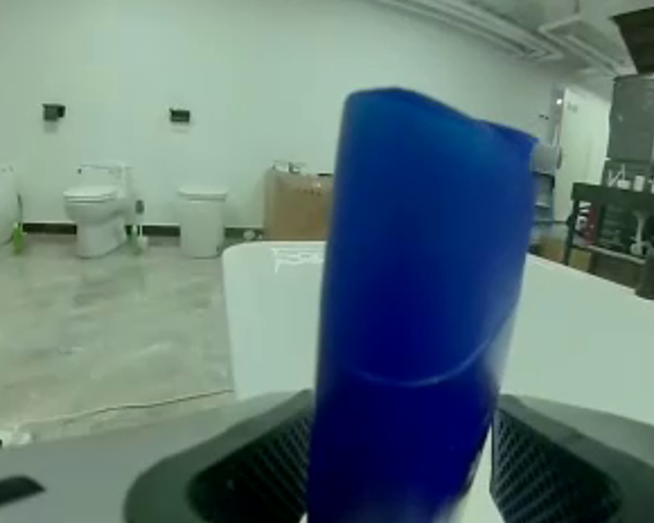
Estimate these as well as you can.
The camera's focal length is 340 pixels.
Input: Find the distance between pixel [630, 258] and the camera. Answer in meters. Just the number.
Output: 1.775
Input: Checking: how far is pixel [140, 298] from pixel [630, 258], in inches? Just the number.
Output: 121.9
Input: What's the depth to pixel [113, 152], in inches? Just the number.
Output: 110.1
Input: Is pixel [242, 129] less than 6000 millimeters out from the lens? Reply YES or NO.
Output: YES.
